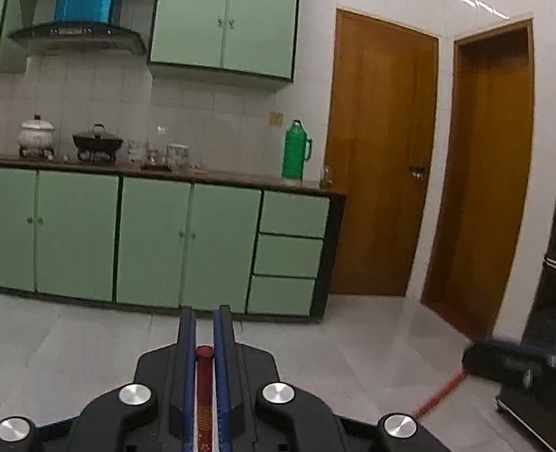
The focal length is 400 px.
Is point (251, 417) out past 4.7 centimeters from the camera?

yes

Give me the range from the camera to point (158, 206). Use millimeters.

1941 millimeters

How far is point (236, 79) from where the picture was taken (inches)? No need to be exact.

85 inches

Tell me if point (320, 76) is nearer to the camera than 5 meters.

yes

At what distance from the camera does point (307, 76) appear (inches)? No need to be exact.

99 inches

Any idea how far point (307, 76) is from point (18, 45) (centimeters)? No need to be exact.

190 centimeters

